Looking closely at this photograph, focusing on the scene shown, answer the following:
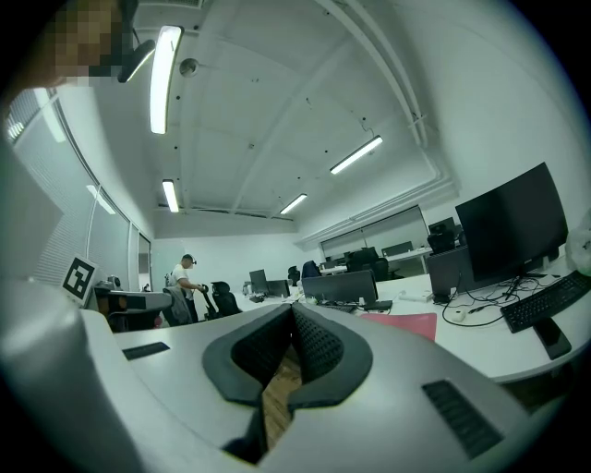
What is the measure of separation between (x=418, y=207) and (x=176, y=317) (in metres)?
4.876

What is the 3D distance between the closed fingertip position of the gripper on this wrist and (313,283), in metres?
1.332

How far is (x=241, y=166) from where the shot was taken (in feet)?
9.707

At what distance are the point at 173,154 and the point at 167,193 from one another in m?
0.857

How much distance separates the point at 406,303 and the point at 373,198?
350.1 cm

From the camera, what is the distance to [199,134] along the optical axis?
6.203 ft

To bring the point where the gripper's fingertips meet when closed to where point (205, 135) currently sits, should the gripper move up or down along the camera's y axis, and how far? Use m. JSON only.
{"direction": "up", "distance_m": 1.819}

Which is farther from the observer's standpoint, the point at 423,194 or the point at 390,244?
the point at 390,244

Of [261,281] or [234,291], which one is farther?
[234,291]

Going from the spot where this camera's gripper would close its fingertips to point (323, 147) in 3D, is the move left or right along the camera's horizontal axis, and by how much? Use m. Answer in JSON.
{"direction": "right", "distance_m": 0.639}

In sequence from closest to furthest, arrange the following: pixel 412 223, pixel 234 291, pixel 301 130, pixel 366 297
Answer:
pixel 366 297 → pixel 301 130 → pixel 412 223 → pixel 234 291

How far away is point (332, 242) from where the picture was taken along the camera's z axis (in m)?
4.982

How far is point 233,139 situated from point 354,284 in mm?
2974

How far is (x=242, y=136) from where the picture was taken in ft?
7.265

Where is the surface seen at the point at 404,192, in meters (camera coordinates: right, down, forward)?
(2.369, -0.885, 2.499)

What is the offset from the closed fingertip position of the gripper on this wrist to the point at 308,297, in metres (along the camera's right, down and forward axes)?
(0.155, 0.633, 1.303)

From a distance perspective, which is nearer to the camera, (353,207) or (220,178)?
(220,178)

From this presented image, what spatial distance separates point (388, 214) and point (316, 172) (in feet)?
7.439

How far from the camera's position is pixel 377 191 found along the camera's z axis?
134.60 inches

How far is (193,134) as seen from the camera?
1.839 metres

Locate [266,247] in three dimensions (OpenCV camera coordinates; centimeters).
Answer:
(-103.6, 49.0, 499.9)

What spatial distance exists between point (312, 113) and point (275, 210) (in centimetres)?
352.1

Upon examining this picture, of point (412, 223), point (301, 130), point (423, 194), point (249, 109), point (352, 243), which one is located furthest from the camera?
point (352, 243)

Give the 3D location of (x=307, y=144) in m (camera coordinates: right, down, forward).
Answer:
(0.273, -1.871, 2.644)

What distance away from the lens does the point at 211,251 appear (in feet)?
12.690

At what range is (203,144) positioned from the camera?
83.20 inches

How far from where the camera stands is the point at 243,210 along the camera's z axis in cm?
460.5
